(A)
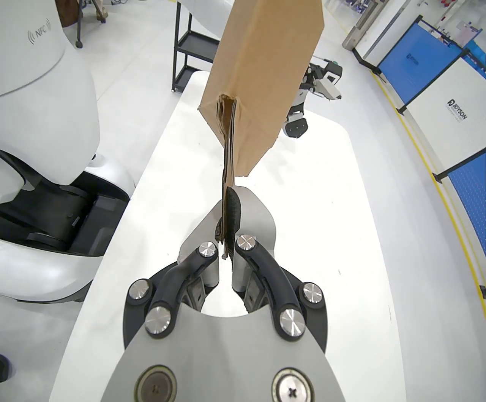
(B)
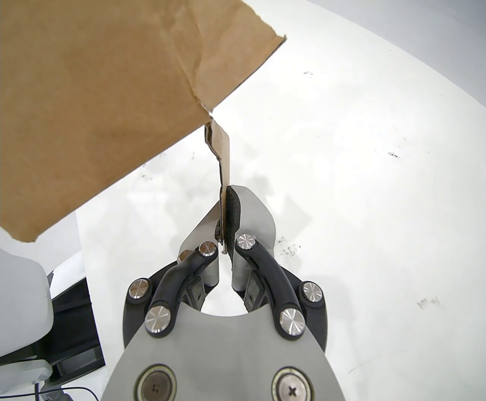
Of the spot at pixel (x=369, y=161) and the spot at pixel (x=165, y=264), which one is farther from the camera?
the spot at pixel (x=165, y=264)
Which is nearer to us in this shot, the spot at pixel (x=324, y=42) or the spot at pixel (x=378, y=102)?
the spot at pixel (x=378, y=102)
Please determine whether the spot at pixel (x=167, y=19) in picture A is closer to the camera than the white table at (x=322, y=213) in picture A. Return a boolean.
false
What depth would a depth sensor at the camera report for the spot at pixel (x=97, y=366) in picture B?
1.8 feet
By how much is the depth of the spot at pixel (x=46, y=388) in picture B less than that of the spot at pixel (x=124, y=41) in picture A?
3.8 feet
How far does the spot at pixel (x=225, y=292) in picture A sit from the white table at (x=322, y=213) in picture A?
1.0 feet
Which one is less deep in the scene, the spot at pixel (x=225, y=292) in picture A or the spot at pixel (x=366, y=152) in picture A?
the spot at pixel (x=225, y=292) in picture A
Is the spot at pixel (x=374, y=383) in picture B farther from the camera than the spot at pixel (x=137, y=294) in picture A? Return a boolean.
true
